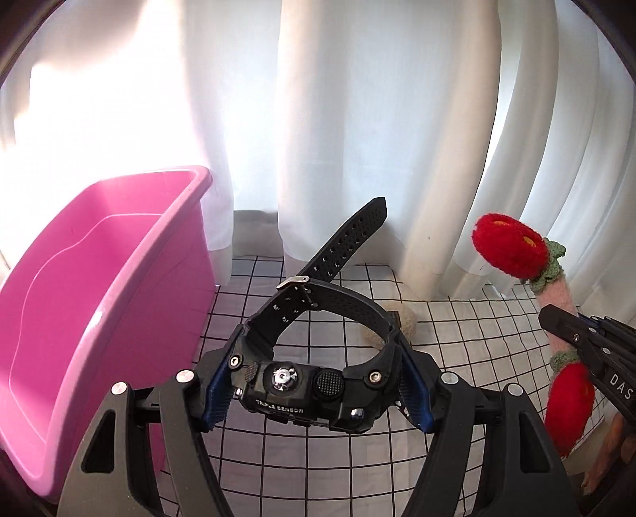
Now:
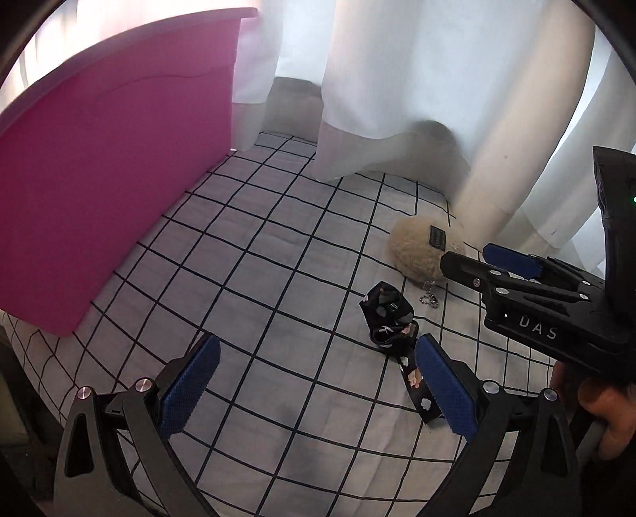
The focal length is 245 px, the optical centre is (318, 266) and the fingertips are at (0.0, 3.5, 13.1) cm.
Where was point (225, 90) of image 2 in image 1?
[203, 250]
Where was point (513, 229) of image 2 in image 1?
[448, 278]
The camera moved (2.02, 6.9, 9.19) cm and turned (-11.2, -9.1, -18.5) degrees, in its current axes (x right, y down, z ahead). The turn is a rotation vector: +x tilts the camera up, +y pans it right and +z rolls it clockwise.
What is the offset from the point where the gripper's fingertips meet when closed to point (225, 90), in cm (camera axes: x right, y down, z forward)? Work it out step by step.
Match in image 1: (203, 250)
Lens distortion: too large to triangulate
Estimated depth ≈ 18.8 cm
Right of the camera ≈ -9.5 cm
Down from the camera ≈ -18.0 cm
From the fingertips = (right, down, depth) - fingertips = (-9.5, -18.0, 18.8) - (0.0, 3.5, 13.1) = (-9.5, -21.5, 5.7) cm
Between the fingers? no
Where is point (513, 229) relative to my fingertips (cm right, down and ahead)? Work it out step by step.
Match in image 1: (448, 278)
Lens distortion: too large to triangulate
Estimated depth ≈ 22.5 cm
Right of the camera ≈ 23.6 cm
Down from the camera ≈ -4.5 cm
From the fingertips = (right, down, depth) - fingertips = (23.6, -4.5, 22.5) - (0.0, 3.5, 13.1) = (23.6, -8.0, 9.4) cm
Between the fingers? no
